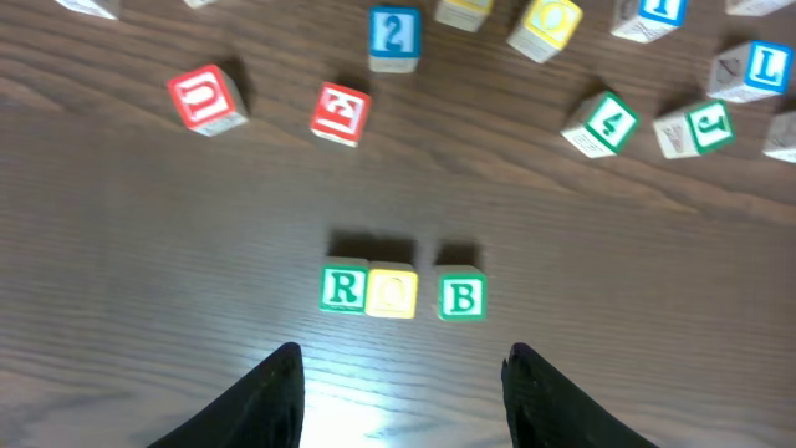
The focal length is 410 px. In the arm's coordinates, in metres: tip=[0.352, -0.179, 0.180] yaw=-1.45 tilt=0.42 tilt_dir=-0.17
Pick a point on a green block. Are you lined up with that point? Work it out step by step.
Green block: at (343, 275)
Going straight down, the gripper lands at: (367, 262)
Error right in the image ≈ -0.015 m
Error up in the image ≈ -0.007 m
Image right, in the arm's axes = (cos(yaw), sin(yaw)) = (cos(-1.45), sin(-1.45)) = (0.121, -0.993)
Image up, in the arm's axes = (-sin(yaw), cos(yaw)) = (0.993, 0.121)
Move = error right * image right + error up * image up = -0.015 * (0.121, -0.993) + (-0.007) * (0.993, 0.121) = (-0.009, 0.014) m
New position = tip + move = (0.352, -0.179) + (-0.009, 0.014) = (0.343, -0.165) m
Length of the move = sqrt((-0.009)^2 + 0.014^2) = 0.017 m
Lined up (within 0.02 m)? 0.017 < 0.02, so yes
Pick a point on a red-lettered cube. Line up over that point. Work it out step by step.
Red-lettered cube: at (205, 95)
Going straight down, the gripper lands at: (367, 262)
Error right in the image ≈ -0.096 m
Error up in the image ≈ 0.100 m
Image right, in the arm's axes = (cos(yaw), sin(yaw)) = (cos(-1.45), sin(-1.45)) = (0.121, -0.993)
Image up, in the arm's axes = (-sin(yaw), cos(yaw)) = (0.993, 0.121)
Move = error right * image right + error up * image up = -0.096 * (0.121, -0.993) + 0.100 * (0.993, 0.121) = (0.088, 0.107) m
New position = tip + move = (0.352, -0.179) + (0.088, 0.107) = (0.440, -0.072) m
Length of the move = sqrt(0.088^2 + 0.107^2) = 0.139 m
Lined up before the move (within 0.02 m)? 0.139 >= 0.02, so no
